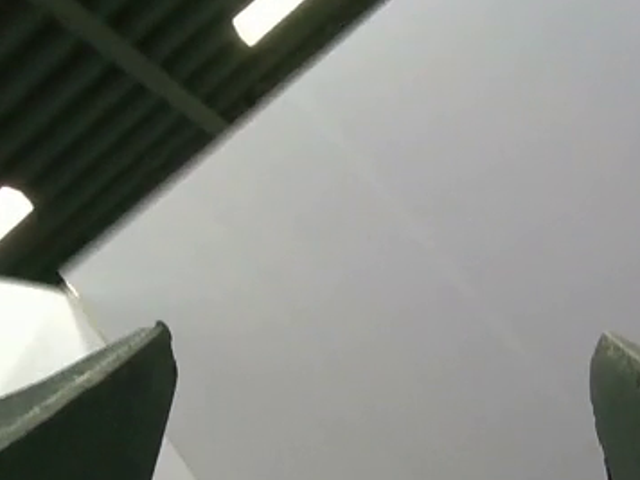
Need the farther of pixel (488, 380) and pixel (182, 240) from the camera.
pixel (182, 240)

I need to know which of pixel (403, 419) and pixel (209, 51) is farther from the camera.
pixel (209, 51)

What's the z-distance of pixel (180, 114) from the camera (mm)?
2654 mm

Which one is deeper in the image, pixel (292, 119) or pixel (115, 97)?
pixel (115, 97)

